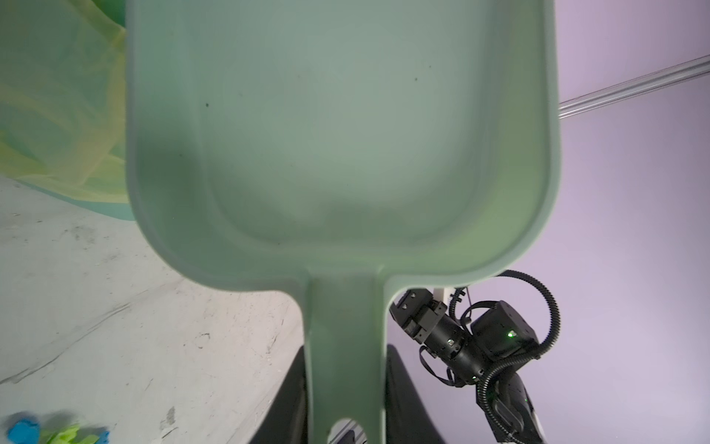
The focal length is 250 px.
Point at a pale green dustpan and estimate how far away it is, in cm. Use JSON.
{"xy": [344, 150], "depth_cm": 10.3}
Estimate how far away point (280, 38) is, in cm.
9.7
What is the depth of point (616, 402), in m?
0.58
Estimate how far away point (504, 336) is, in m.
0.35
